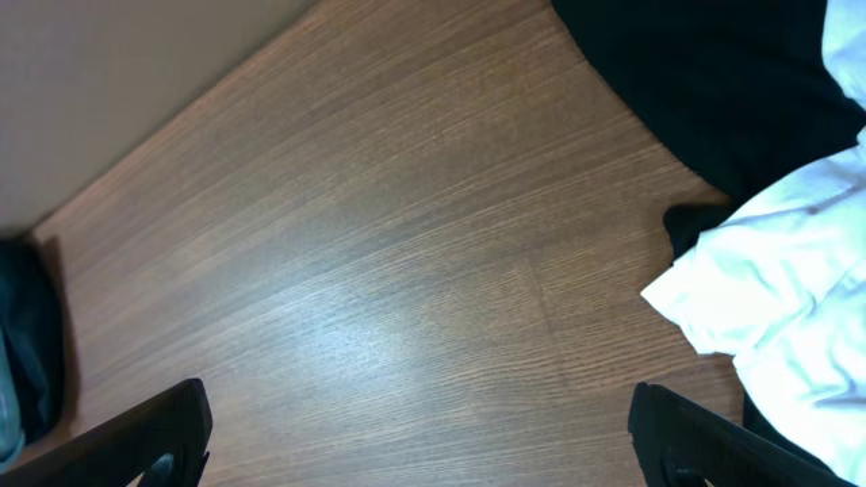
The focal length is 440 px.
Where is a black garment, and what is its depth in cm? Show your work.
Location: (31, 317)
Endpoints: (27, 246), (36, 438)
Size in pixels = √((36 − 27)² + (438 − 246)²) = 192 px
True size ≈ 24.1 cm
Depth = focal length × true size / size in pixels = 440 × 24.1 / 192 = 55.2 cm
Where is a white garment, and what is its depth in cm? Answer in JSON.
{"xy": [762, 291], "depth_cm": 23.5}
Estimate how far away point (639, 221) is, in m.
0.28
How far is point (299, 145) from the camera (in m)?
0.40
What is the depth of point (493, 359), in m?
0.32
